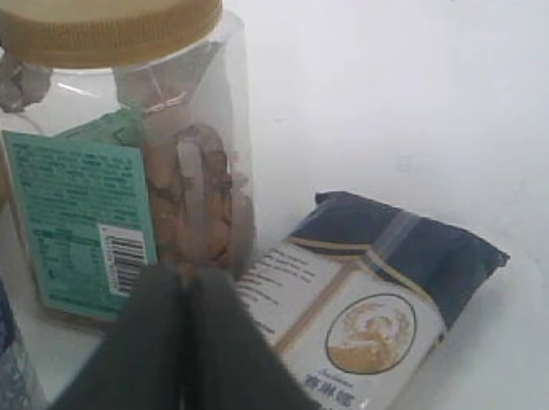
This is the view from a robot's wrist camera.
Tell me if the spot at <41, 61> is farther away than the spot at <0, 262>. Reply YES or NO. NO.
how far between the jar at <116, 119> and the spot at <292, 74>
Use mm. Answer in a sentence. I'd say 298mm.
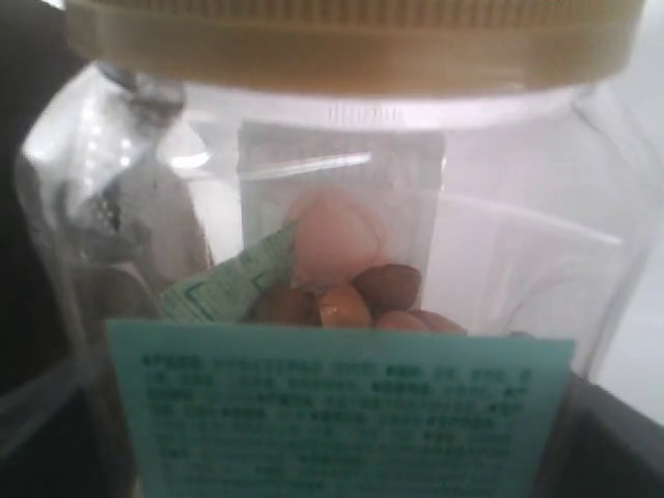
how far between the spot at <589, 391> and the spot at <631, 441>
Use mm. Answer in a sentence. I'd say 16mm.
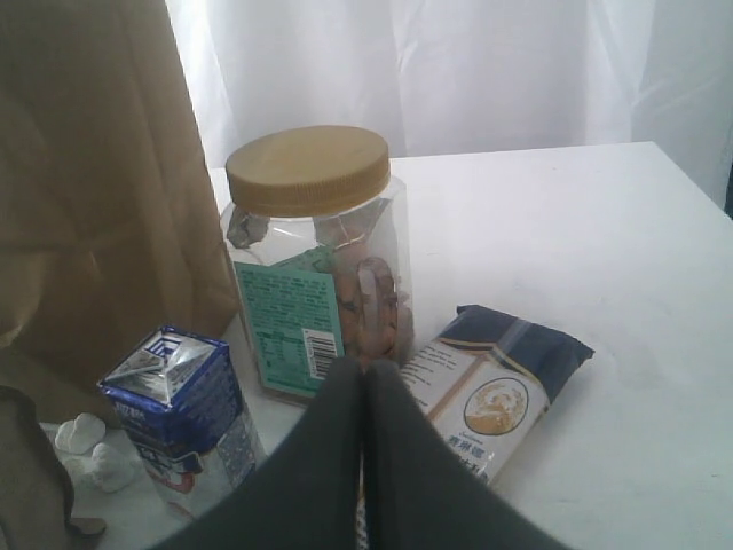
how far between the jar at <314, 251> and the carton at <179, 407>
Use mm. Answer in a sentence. I'd say 111mm.
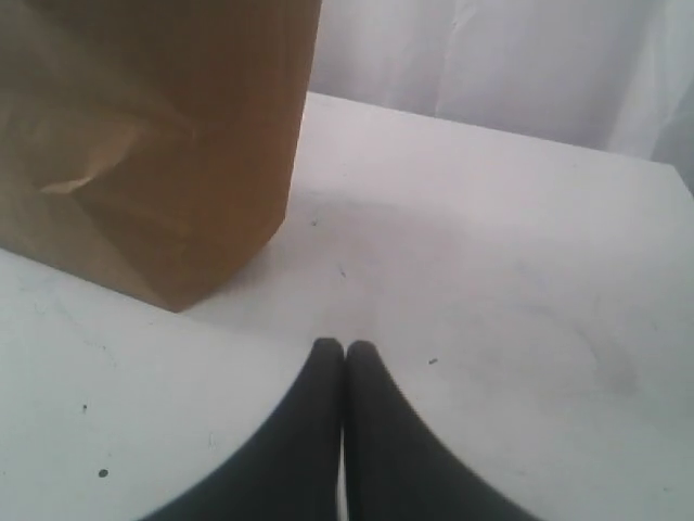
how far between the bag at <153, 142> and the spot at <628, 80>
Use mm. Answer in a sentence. I'd say 627mm.
